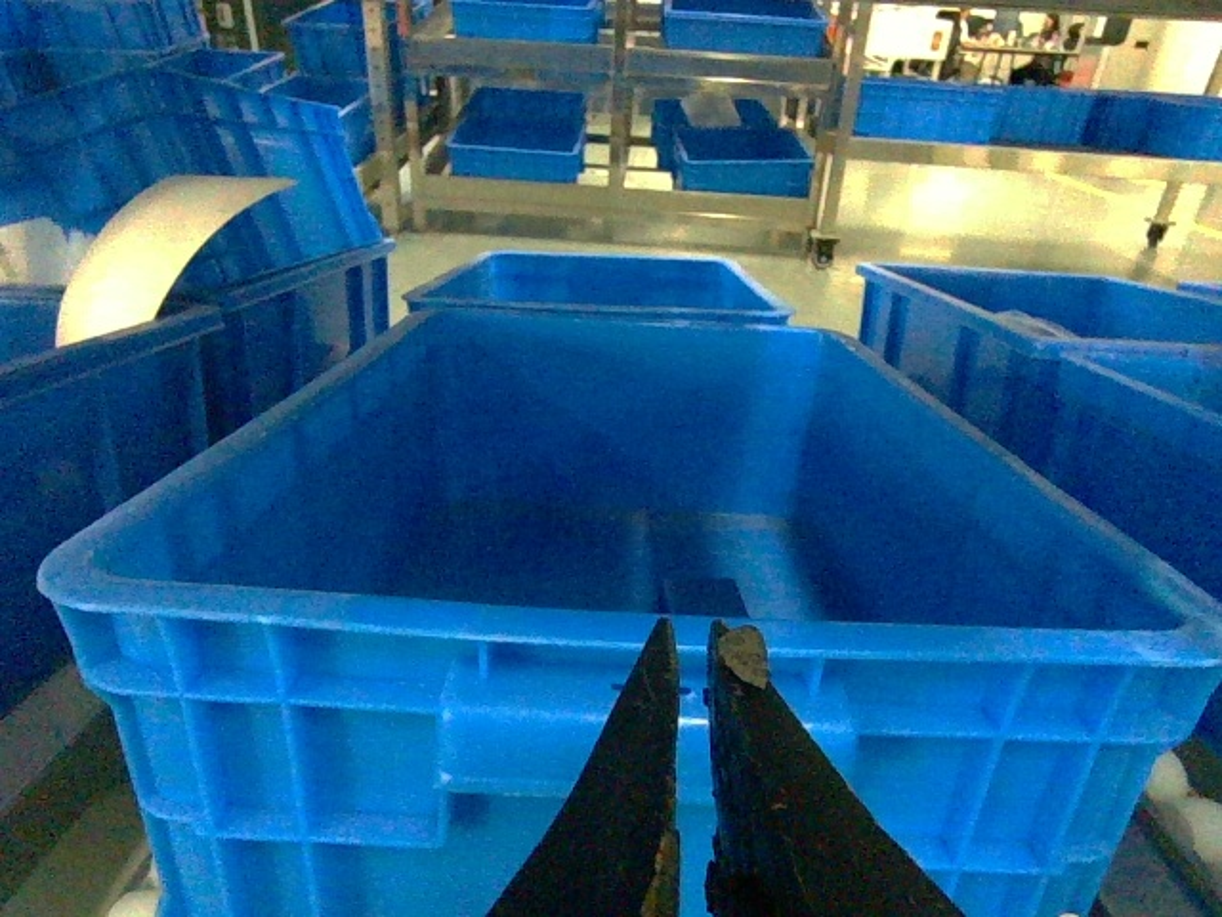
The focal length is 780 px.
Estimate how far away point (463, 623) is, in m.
0.183
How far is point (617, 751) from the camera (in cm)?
7.5
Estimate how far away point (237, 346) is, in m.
0.596
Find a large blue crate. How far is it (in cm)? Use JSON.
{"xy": [642, 287], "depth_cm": 99.3}
